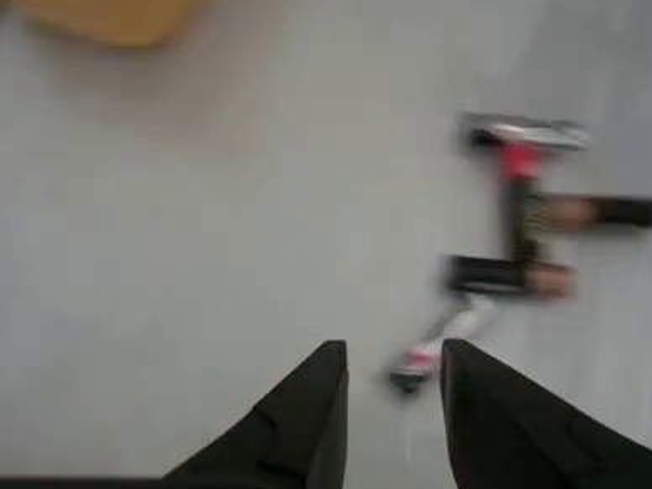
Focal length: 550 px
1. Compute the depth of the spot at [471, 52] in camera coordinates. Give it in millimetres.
About 253 millimetres
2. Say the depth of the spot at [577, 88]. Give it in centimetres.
About 24.7 centimetres
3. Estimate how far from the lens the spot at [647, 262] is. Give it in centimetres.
About 22.1 centimetres
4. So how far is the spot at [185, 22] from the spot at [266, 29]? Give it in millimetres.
About 37 millimetres
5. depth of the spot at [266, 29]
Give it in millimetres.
About 255 millimetres
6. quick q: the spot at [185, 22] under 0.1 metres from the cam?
No
